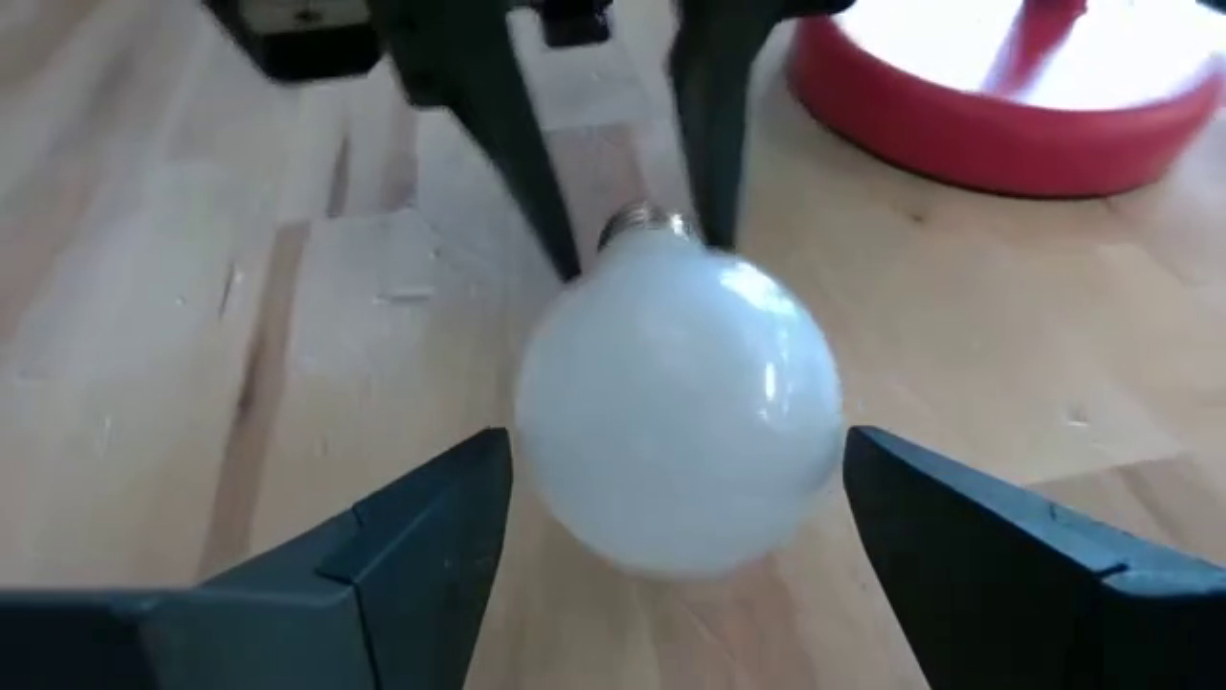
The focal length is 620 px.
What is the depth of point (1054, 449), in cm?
14.1
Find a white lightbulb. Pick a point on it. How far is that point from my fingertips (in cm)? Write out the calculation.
Where the fingertips would meet: at (681, 452), depth ≈ 10.9 cm
White lightbulb: at (679, 401), depth ≈ 9.4 cm
Ahead = object depth − fingertip depth = 9.4 − 10.9 = -1.5 cm
Right of the fingertips ≈ -0.2 cm
Down from the fingertips ≈ -1.0 cm
Distance = √(ahead² + right² + down²) = √((-1.5)² + (-0.2)² + (-1.0)²) = 1.8 cm
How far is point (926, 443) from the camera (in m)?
0.14
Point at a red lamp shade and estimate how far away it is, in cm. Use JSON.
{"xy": [1020, 96], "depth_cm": 19.2}
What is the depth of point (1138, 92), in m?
0.19
